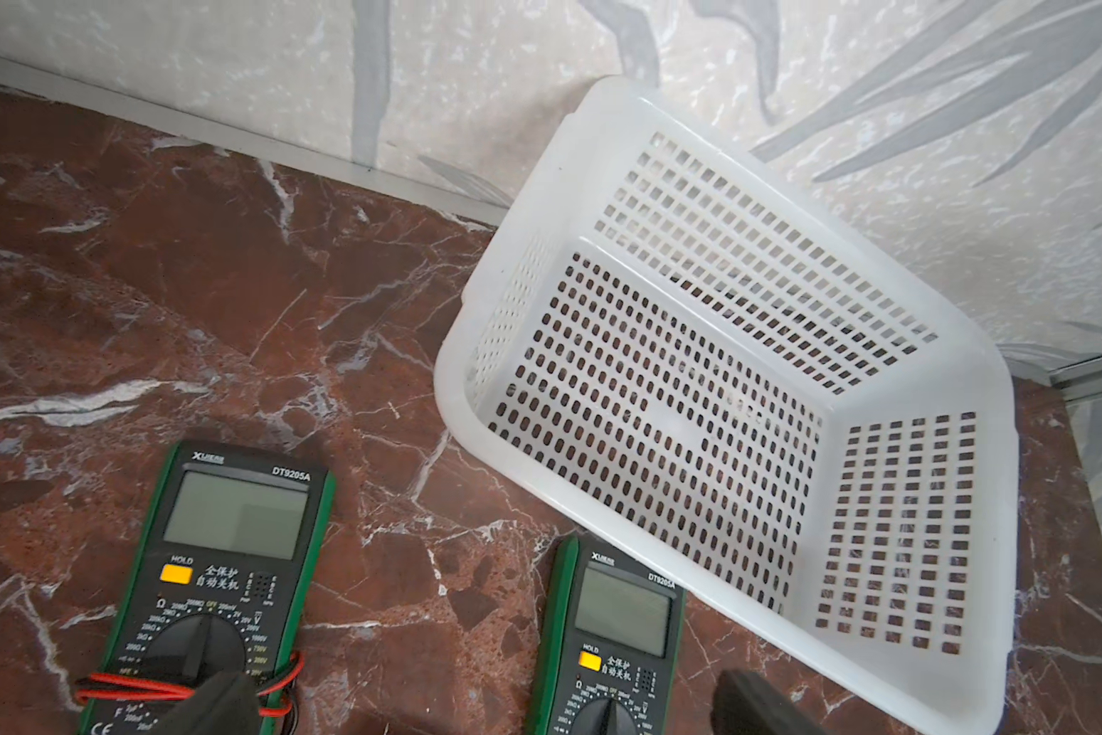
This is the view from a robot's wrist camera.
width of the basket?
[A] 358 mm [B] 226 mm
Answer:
[A]
